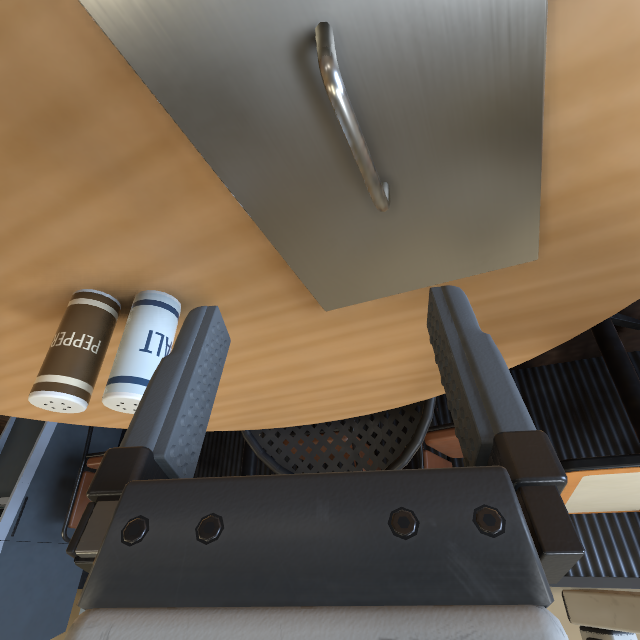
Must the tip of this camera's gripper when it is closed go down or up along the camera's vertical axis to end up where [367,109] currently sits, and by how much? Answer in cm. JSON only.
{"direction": "up", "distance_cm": 10.5}

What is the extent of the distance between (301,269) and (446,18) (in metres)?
0.179

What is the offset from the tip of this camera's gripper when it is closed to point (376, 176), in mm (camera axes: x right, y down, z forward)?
(28, -72, 67)

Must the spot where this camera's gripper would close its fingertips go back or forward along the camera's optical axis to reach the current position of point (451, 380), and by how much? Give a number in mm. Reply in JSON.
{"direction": "back", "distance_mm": 29}

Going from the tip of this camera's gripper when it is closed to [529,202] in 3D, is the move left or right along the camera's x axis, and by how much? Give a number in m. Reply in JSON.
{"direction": "right", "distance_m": 0.132}

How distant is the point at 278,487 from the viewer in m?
0.067

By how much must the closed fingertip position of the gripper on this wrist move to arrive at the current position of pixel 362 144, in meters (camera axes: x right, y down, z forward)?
(0.019, -0.081, 0.051)

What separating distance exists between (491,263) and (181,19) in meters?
0.247

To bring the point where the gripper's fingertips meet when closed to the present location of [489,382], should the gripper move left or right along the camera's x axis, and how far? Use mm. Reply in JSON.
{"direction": "right", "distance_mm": 38}

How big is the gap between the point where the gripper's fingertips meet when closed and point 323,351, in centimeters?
30.2

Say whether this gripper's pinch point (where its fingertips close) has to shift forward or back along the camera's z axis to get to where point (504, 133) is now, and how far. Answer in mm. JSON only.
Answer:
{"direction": "forward", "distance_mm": 76}

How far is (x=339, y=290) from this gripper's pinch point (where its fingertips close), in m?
0.197

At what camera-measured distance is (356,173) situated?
0.748 ft

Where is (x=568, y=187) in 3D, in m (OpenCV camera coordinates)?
(0.156, -0.083, 0.242)

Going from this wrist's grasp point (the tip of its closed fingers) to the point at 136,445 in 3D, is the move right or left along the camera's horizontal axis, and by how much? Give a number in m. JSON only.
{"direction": "left", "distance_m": 0.044}

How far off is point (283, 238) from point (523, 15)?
0.568 feet

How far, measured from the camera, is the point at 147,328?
0.316 metres

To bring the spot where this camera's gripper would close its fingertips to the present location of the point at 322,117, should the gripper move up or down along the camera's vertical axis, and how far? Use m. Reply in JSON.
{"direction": "up", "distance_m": 0.103}

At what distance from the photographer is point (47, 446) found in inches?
97.71

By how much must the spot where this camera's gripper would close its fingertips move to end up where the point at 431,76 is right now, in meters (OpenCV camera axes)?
(0.052, -0.114, 0.052)
